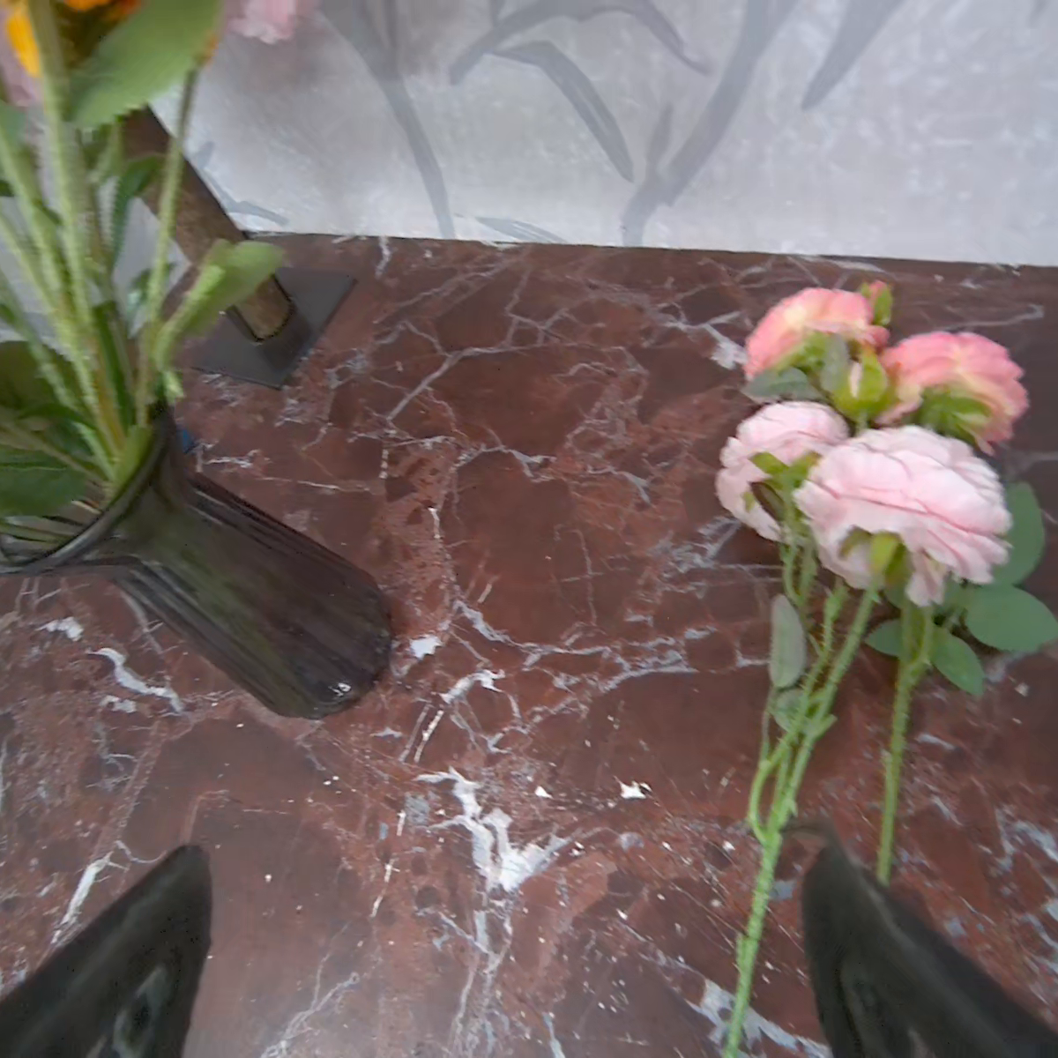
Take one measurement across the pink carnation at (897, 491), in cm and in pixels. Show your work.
Real span ≈ 7.3 cm
Edges: (872, 430), (942, 596)
Apparent span = √((942 − 872)² + (596 − 430)²) = 180 px
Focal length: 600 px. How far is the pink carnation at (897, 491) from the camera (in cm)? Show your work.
Distance = focal length × real span / apparent span = 600 × 7.3 / 180 = 24.3 cm
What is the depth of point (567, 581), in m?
0.39
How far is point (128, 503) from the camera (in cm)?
22.6
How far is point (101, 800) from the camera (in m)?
0.42
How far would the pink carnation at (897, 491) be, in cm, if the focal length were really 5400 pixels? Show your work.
Distance = focal length × real span / apparent span = 5400 × 7.3 / 180 = 219.0 cm
